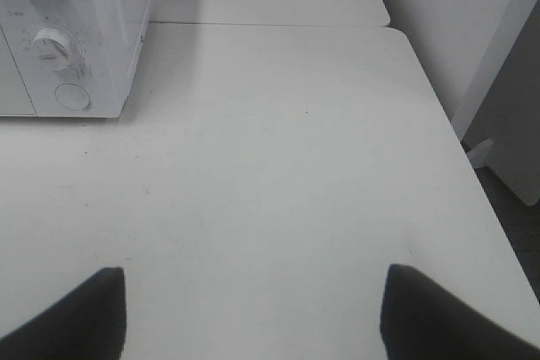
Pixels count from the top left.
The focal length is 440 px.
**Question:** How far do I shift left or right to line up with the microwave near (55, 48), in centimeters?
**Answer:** Centering the tool tip on the microwave near (55, 48) calls for a sideways translation of 18.1cm to the left.

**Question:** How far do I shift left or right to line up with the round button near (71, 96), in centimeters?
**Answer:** Centering the tool tip on the round button near (71, 96) calls for a sideways translation of 19.1cm to the left.

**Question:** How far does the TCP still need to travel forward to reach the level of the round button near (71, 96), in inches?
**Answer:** The axial distance from the jaws to the round button near (71, 96) is 15.4in.

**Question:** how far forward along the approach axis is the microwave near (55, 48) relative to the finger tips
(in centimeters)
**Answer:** In the gripper's forward direction, the gap from the tips to the microwave near (55, 48) measures 34.6cm.

